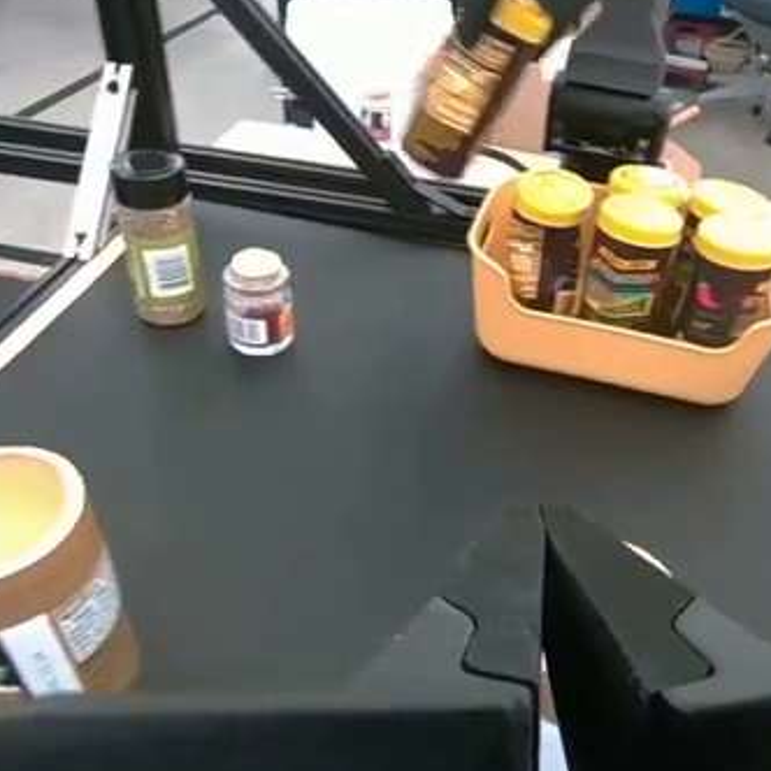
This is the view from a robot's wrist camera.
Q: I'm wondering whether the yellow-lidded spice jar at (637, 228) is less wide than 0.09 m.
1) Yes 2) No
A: 1)
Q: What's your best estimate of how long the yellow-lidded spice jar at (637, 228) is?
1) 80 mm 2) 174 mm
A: 1)
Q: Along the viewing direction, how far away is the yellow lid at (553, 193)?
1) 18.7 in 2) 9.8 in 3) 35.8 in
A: 1)
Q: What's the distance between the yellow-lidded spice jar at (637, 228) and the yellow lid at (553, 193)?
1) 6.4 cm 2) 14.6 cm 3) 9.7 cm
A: 1)
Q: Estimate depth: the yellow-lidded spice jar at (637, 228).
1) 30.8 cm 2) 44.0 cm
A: 2)
